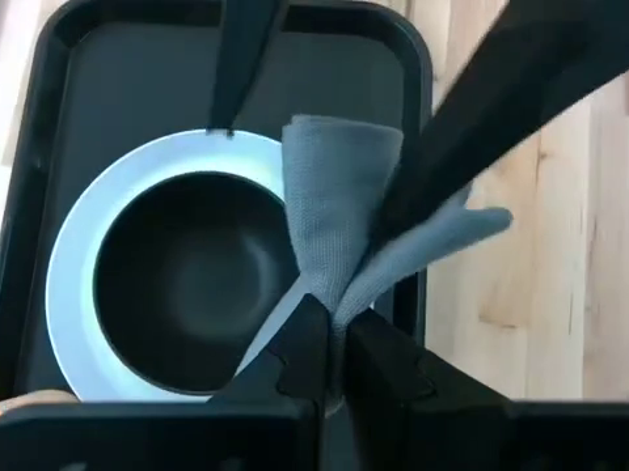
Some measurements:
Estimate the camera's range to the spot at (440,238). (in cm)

8.8 centimetres, roughly.

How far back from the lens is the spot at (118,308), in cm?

The depth is 29.1 centimetres.

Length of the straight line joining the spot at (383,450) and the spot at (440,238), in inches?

roughly 1.7 inches

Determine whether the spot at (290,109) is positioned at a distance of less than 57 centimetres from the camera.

Yes

